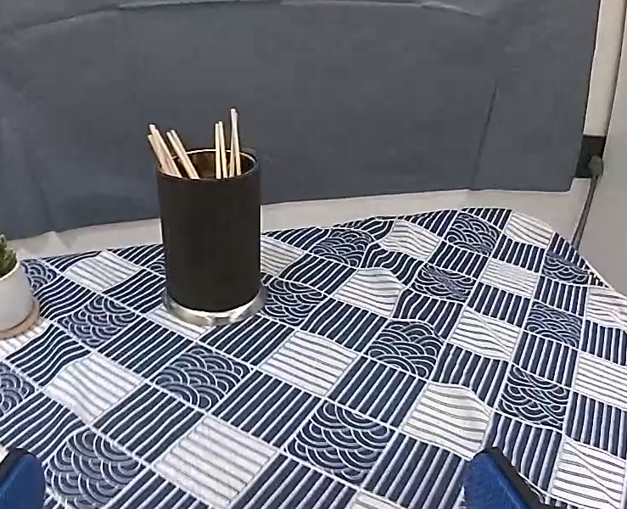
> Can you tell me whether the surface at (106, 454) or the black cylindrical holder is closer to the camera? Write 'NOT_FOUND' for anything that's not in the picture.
Pretty sure it's the surface at (106, 454).
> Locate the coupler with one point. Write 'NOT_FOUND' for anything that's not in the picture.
NOT_FOUND
